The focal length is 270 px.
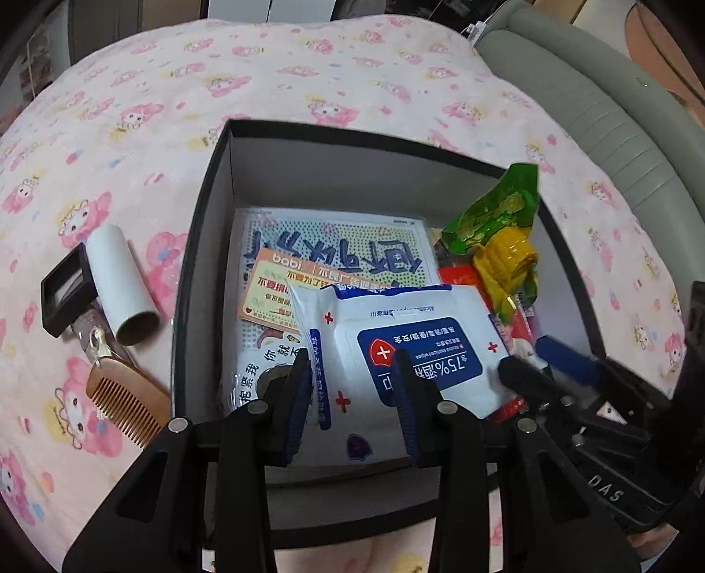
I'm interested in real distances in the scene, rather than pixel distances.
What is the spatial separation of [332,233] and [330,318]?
0.277 ft

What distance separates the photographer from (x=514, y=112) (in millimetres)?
428

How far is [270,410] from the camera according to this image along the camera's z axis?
0.250 ft

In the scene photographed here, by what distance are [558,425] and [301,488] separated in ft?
0.531

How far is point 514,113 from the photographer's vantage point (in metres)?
0.427

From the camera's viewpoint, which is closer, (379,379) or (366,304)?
(379,379)

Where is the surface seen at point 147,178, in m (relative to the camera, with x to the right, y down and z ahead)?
(-0.221, -0.119, 0.216)

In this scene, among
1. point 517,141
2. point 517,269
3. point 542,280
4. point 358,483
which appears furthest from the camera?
point 517,141

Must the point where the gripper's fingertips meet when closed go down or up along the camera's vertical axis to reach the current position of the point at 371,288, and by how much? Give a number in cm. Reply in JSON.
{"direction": "up", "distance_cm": 3.4}

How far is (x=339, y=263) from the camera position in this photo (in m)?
0.198

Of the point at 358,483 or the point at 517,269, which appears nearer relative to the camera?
the point at 358,483

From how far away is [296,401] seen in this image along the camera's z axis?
85 mm

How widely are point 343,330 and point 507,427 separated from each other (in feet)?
0.326

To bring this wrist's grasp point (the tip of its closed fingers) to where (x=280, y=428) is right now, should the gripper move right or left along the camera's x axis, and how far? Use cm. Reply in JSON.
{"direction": "left", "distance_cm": 2.1}

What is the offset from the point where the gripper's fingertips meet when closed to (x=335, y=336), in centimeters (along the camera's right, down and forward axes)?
(-0.8, -0.8, 1.4)

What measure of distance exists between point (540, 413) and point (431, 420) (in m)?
0.076

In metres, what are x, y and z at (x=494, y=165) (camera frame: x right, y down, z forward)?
(0.135, -0.115, 0.210)

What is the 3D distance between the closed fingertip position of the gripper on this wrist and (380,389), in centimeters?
2.3

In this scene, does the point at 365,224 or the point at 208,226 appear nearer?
the point at 208,226

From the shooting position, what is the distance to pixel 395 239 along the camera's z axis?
0.227 metres

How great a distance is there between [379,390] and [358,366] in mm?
16

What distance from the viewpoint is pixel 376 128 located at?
34.8cm

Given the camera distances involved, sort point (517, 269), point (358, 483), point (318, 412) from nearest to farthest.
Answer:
1. point (318, 412)
2. point (358, 483)
3. point (517, 269)

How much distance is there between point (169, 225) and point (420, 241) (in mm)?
230

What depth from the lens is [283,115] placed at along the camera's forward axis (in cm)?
31.1

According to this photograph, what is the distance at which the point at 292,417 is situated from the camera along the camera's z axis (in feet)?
0.254

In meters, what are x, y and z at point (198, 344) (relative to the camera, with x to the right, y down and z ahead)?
(-0.073, 0.027, 0.113)
